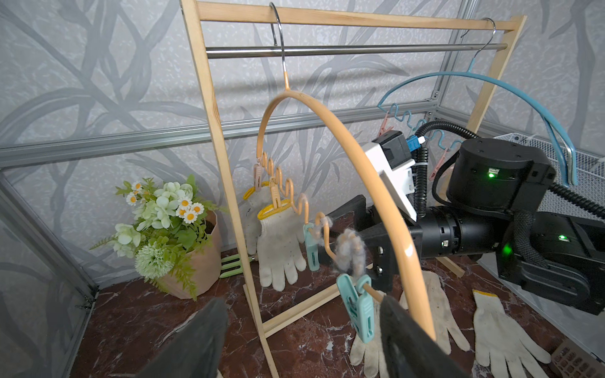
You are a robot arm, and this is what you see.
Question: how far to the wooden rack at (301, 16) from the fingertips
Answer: The wooden rack at (301, 16) is 275 mm away.

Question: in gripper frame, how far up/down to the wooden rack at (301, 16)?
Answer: You'd move 142 mm up.

